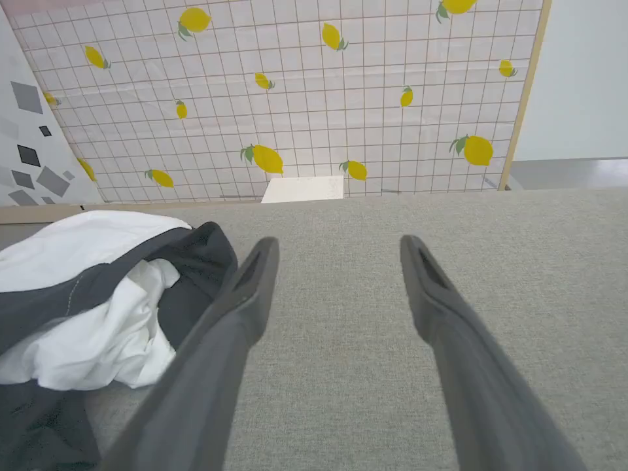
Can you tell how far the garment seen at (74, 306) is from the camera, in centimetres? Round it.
20 cm.
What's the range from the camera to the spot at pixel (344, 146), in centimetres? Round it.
90 cm.
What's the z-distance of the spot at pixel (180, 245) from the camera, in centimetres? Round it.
27 cm.
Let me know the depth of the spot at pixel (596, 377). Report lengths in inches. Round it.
8 in.
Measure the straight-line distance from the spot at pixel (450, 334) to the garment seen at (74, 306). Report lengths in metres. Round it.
0.22 m.
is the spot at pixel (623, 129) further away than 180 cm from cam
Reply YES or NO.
NO.
